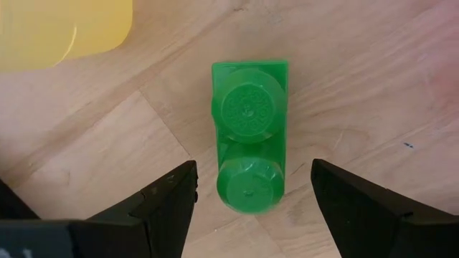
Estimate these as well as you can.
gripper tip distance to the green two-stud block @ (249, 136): 3.3 centimeters
